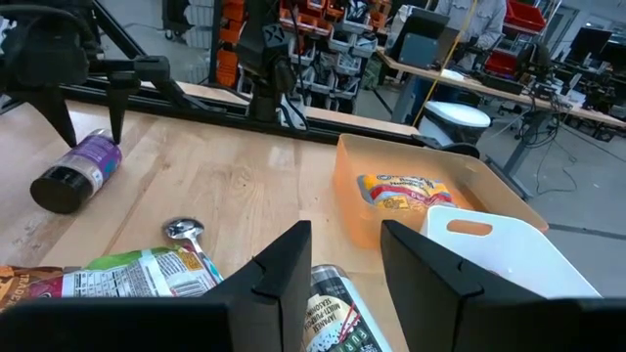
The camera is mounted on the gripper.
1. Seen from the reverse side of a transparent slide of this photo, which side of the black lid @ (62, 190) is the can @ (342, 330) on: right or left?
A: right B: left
B
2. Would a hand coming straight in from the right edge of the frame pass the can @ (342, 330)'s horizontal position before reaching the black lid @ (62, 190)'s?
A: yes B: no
A
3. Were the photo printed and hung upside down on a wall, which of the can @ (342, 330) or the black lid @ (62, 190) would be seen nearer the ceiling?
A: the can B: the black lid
A
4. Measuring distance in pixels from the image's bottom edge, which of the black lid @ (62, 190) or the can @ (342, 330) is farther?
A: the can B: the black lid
B
